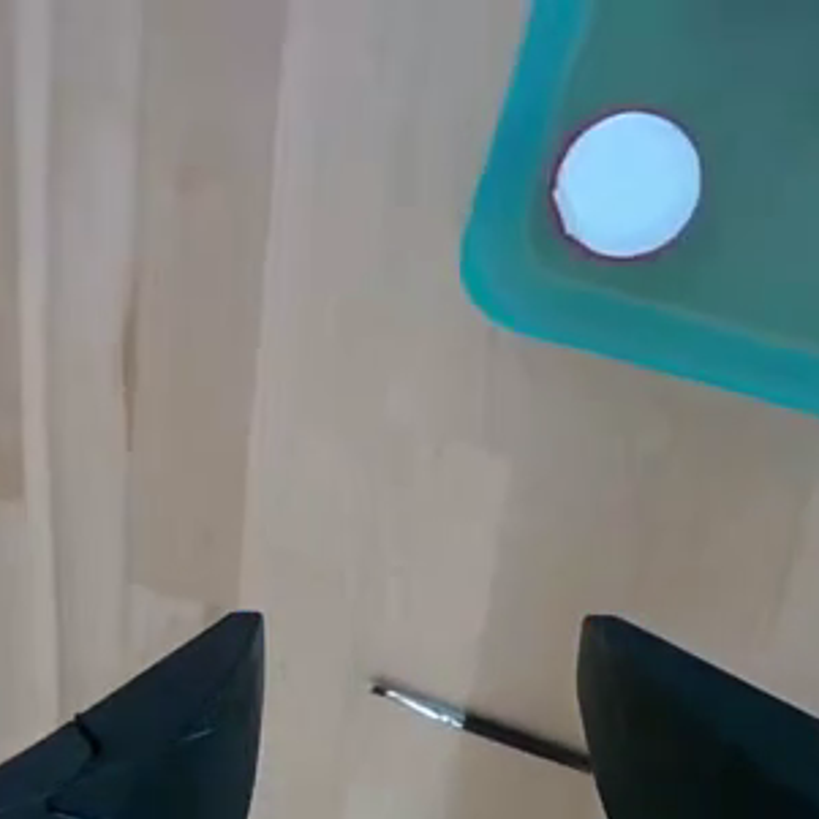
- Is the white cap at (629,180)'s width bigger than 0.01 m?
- Yes
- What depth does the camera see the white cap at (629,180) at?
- About 0.171 m
